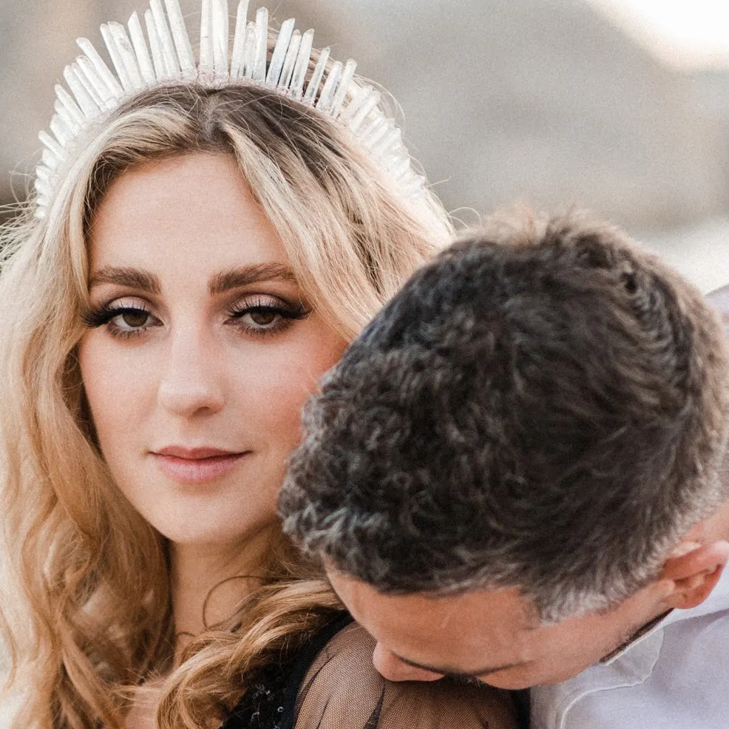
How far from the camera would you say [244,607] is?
1.61m

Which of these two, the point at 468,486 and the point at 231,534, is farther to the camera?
the point at 231,534

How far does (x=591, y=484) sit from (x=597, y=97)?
680cm

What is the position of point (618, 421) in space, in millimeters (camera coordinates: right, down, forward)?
(166, 37, 951)

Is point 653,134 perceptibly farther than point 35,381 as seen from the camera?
Yes

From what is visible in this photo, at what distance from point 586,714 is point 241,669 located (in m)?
0.40

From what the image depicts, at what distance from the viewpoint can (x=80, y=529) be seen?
183 cm

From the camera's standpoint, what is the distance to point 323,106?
64.9 inches

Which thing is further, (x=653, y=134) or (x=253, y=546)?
(x=653, y=134)

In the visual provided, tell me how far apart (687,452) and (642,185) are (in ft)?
21.1

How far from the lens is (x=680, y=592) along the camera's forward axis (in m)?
1.10

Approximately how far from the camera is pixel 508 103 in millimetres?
7324

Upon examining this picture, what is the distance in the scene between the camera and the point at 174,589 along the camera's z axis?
186cm

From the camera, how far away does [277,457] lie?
1.55 m

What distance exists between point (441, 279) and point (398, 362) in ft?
0.22

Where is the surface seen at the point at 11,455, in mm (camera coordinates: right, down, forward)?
(-450, 117, 1844)

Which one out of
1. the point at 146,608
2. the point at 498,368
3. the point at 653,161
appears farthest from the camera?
the point at 653,161

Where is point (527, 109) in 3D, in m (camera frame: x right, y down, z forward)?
(0.81, -1.25, 7.35)

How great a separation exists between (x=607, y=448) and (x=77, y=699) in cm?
106

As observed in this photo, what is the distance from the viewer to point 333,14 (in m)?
6.62

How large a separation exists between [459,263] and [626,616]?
31cm

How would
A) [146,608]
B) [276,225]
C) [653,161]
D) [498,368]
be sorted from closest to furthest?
1. [498,368]
2. [276,225]
3. [146,608]
4. [653,161]

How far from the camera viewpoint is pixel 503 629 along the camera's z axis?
1053 mm
